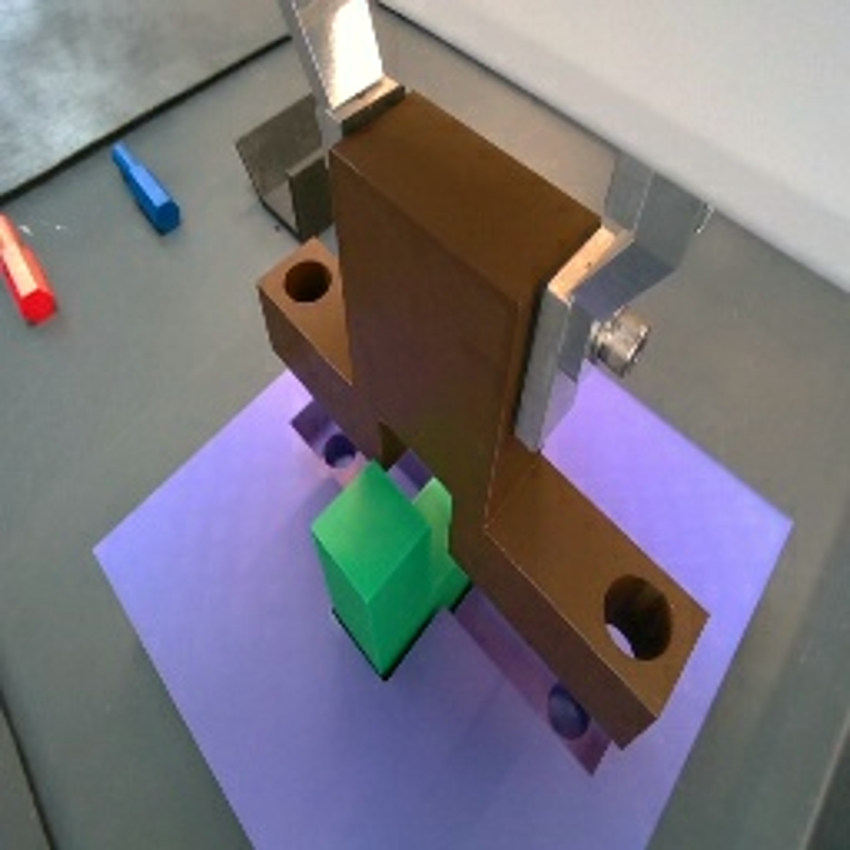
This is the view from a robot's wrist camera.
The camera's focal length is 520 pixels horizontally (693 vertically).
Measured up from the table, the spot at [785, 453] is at 0.0 cm.
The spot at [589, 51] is 23.5 cm above the table.
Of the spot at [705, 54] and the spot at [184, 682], the spot at [184, 682] is lower.
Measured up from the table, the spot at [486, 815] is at 5.3 cm.
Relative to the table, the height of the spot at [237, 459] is 5.4 cm.
